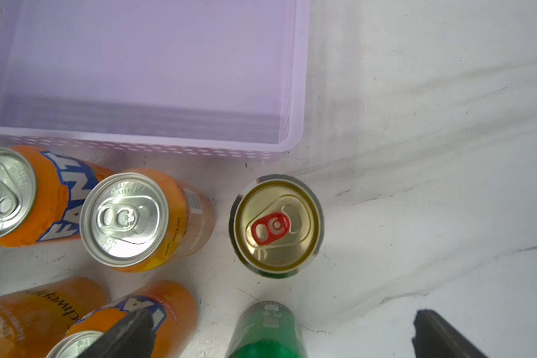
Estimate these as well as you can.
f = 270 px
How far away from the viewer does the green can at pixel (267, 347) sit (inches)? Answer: about 7 inches
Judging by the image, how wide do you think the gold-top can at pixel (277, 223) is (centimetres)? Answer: about 6 centimetres
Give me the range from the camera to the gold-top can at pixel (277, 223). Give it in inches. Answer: about 7 inches
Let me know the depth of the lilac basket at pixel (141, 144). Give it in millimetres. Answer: about 223 millimetres
